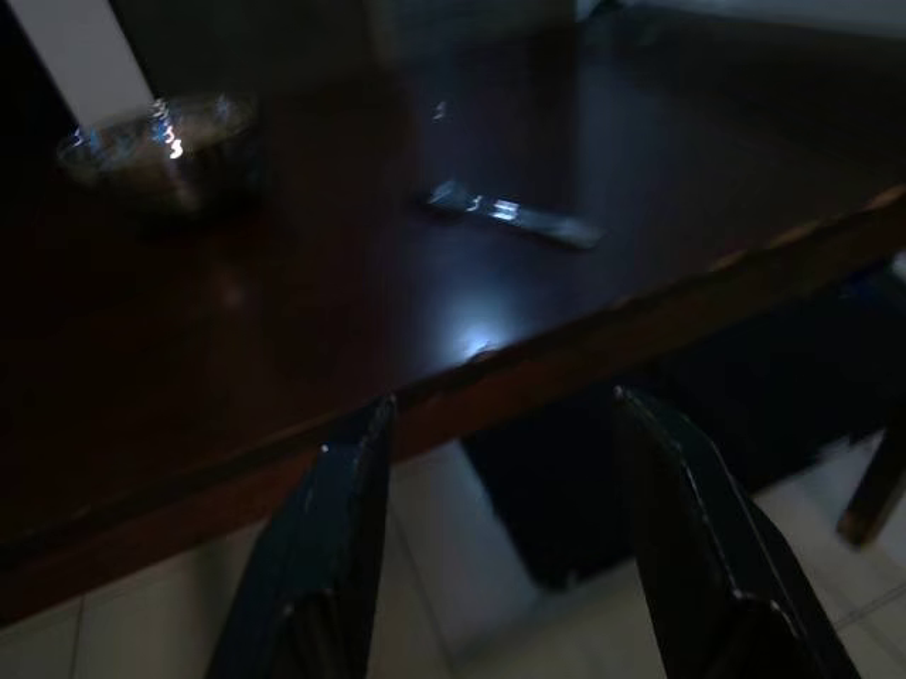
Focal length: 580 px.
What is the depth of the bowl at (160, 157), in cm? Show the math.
Real span ≈ 15.3 cm
Edge pixels: (63, 166), (256, 150)
Span in pixels = √((256 - 63)² + (166 - 150)²) = 194 px
Depth = focal length · real span / span in pixels = 580 · 15.3 / 194 = 45.7 cm
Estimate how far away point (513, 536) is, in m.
0.960
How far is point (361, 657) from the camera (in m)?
0.079
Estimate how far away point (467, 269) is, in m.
0.383
